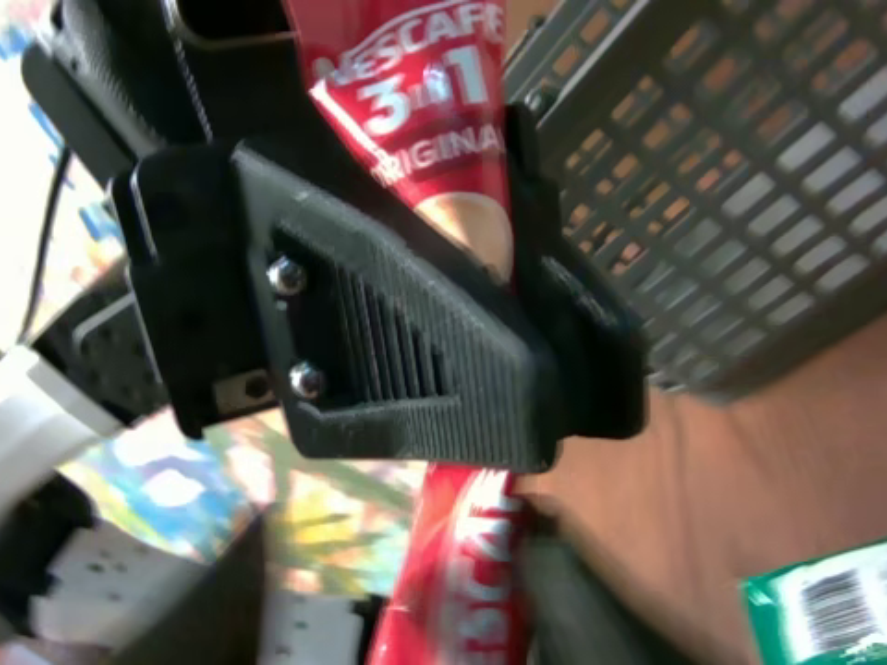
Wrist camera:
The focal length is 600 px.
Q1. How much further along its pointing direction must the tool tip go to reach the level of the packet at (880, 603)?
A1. 138 mm

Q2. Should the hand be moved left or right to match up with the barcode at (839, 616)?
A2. right

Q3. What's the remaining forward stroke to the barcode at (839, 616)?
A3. 144 mm

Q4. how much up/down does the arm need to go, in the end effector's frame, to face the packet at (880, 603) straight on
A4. 170 mm down

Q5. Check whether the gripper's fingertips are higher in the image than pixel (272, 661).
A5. yes

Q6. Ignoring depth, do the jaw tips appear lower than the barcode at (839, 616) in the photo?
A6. no

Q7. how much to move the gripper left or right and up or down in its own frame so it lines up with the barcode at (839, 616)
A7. 228 mm right and 186 mm down

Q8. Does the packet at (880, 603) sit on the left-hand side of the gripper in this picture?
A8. no

